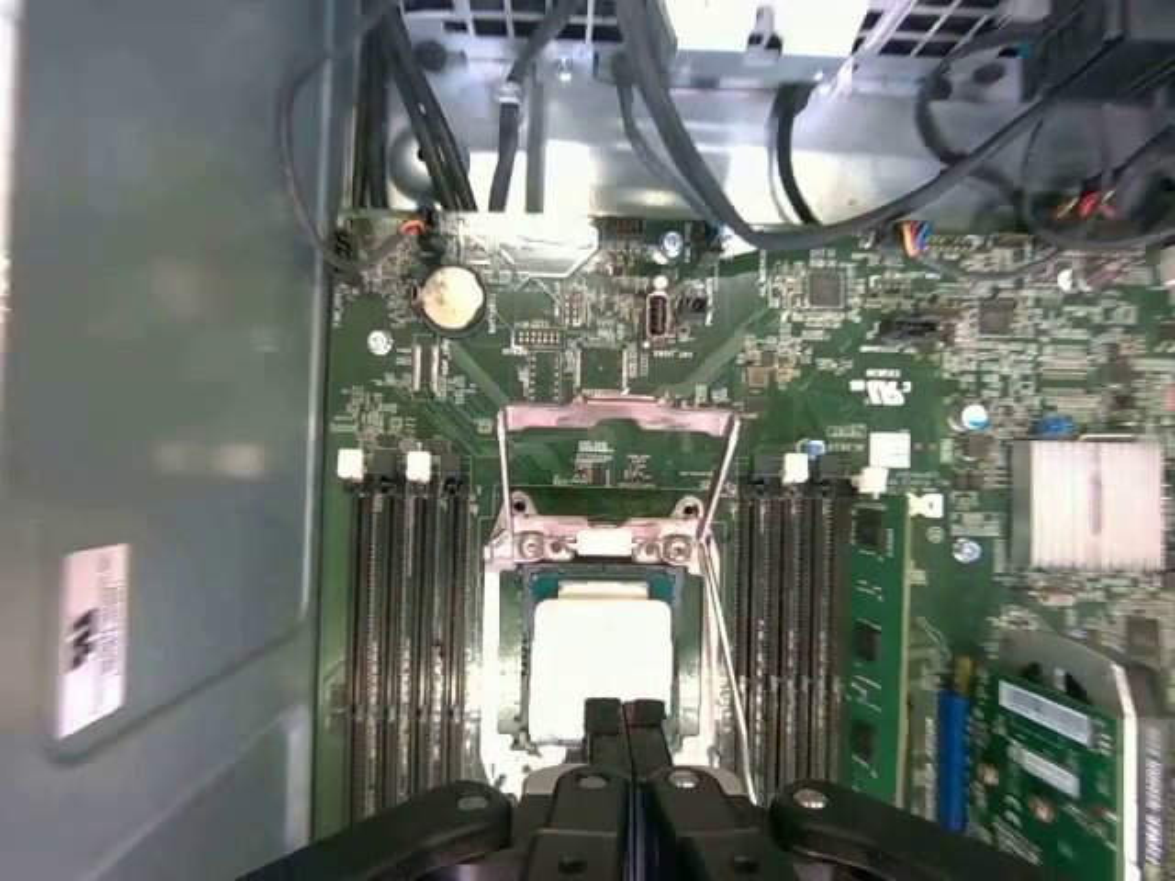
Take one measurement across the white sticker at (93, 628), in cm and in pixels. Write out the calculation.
Actual span ≈ 3.0 cm
Endpoints: (90, 723), (96, 547)
Span in pixels = √((96 − 90)² + (723 − 547)²) = 176 px
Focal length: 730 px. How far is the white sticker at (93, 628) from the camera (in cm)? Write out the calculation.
Distance from the camera = focal length × actual span ÷ span in pixels = 730 × 3.0 ÷ 176 = 12.4 cm
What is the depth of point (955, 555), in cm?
23.9
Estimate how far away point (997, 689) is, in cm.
21.1
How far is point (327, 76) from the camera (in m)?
0.228
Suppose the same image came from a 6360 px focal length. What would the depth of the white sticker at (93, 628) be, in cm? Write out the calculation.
Distance from the camera = focal length × actual span ÷ span in pixels = 6360 × 3.0 ÷ 176 = 108.4 cm
